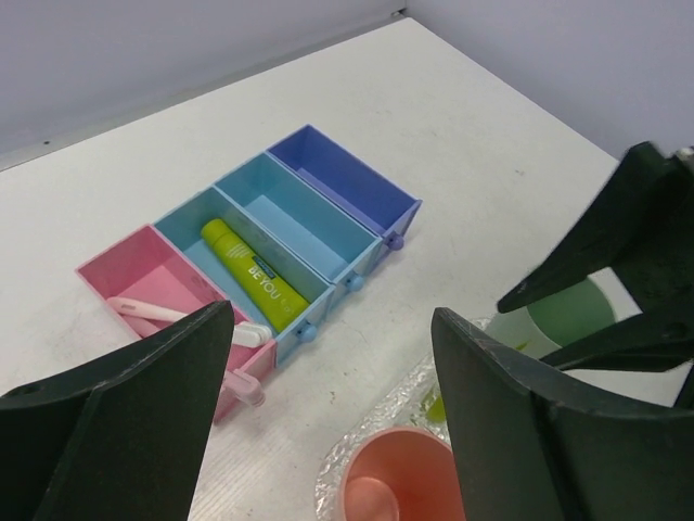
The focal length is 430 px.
1. hmm, the pink cup... left of my hand or right?
right
